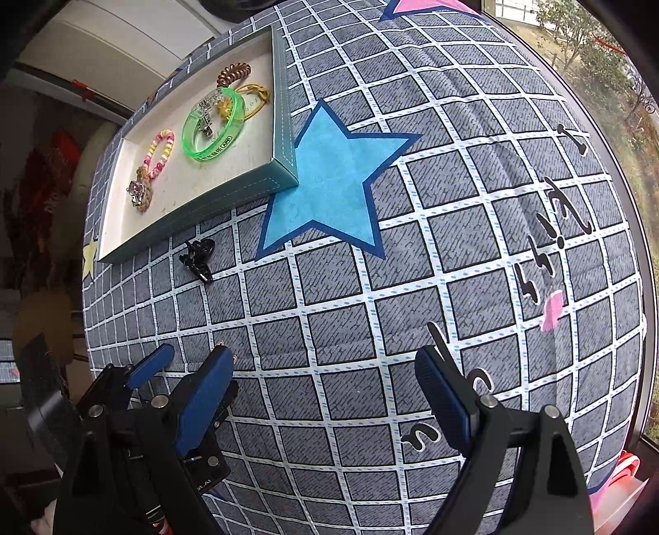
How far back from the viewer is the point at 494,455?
44 millimetres

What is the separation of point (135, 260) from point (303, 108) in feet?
0.817

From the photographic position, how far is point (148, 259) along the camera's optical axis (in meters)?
0.230

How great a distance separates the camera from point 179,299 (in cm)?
20.5

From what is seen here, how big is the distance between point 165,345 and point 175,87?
1.026 ft

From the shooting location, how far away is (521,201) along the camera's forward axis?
0.113 m

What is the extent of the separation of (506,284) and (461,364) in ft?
0.172

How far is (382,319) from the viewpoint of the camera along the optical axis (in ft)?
0.463

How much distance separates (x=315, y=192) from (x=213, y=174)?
103mm

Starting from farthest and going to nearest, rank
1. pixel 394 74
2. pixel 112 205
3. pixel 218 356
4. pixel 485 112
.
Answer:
pixel 112 205 → pixel 394 74 → pixel 485 112 → pixel 218 356

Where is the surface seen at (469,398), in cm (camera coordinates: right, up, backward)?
(5.0, -4.0, -6.9)

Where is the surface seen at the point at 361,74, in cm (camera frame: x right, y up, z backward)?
(3.2, 17.1, -15.6)

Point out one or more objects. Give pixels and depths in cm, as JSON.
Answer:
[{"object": "tray", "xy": [284, 124], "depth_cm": 15.6}]

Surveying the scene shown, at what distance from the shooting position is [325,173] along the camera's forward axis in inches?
6.32

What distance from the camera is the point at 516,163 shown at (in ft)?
0.369

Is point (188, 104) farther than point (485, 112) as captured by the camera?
Yes

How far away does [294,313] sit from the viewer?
6.35 inches
